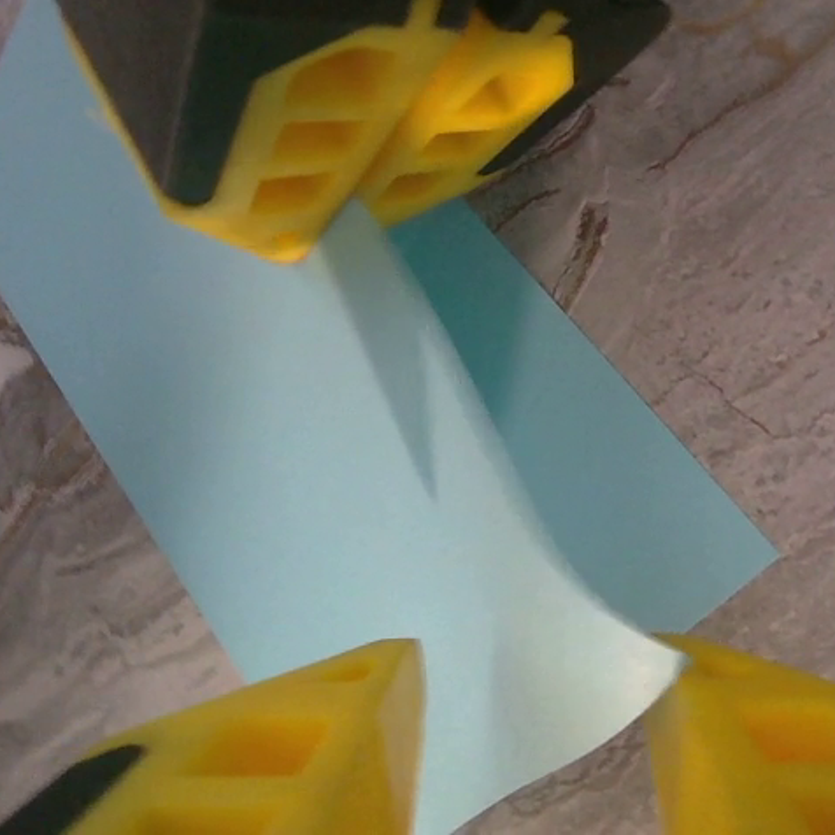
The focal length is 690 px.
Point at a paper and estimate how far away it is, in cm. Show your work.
Location: (302, 441)
Edges: (148, 521), (477, 227)
Size in pixels = √((477 - 148)² + (521 - 227)²) = 441 px
Real size ≈ 9.7 cm
Distance = focal length · real size / size in pixels = 690 · 9.7 / 441 = 15.2 cm
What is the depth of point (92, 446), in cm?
16.0
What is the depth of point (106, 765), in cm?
6.2
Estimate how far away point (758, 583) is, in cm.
12.2
